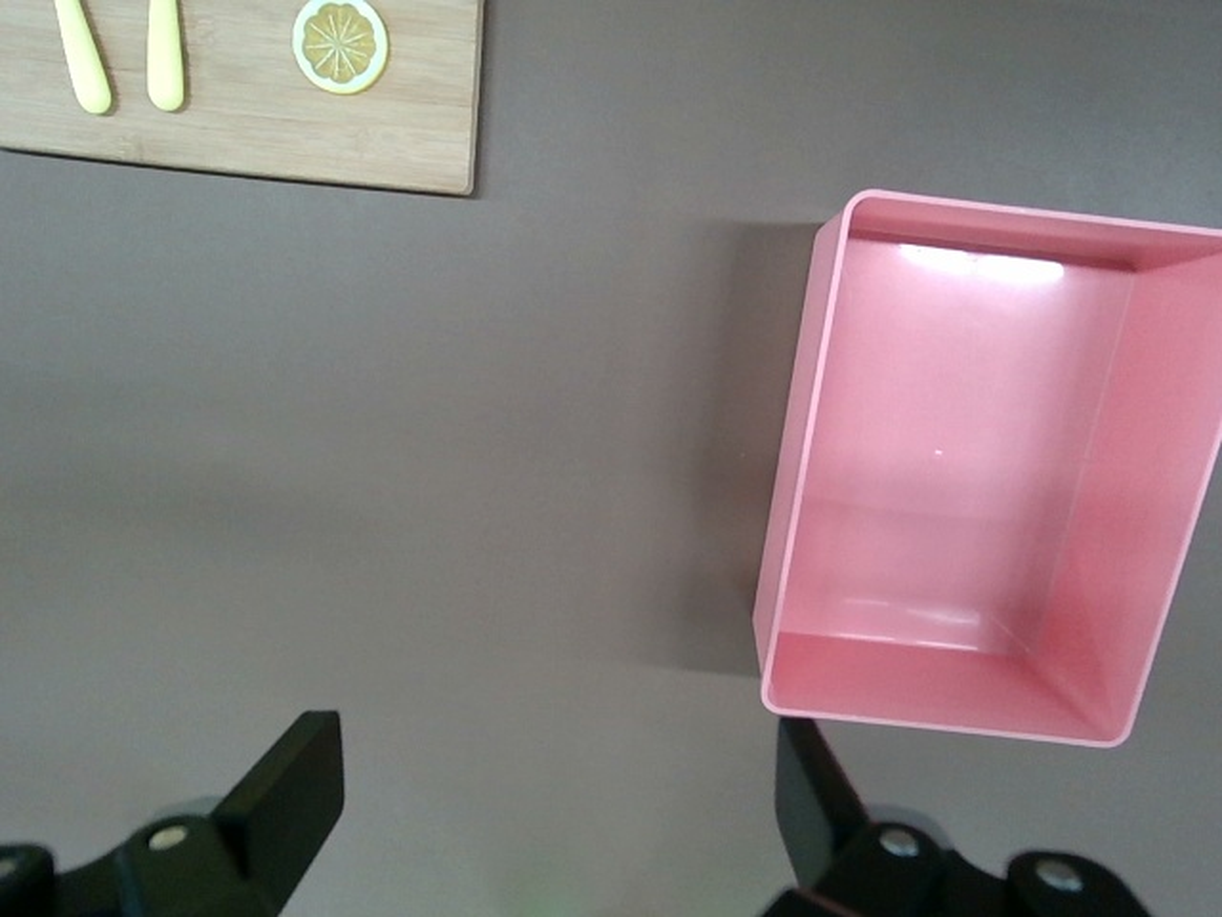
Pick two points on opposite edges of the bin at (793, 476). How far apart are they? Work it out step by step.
True span ≈ 32.1 cm
Opposite edges: (964, 730), (1023, 208)
Span in pixels = √((1023 - 964)² + (730 - 208)²) = 525 px
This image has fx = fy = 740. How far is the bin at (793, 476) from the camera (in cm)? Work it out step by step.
Depth = focal length · true span / span in pixels = 740 · 32.1 / 525 = 45.2 cm
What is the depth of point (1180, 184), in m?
0.483
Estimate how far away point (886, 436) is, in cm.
52.7
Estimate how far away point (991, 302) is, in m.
0.503
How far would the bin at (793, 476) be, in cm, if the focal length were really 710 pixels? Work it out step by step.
Depth = focal length · true span / span in pixels = 710 · 32.1 / 525 = 43.4 cm
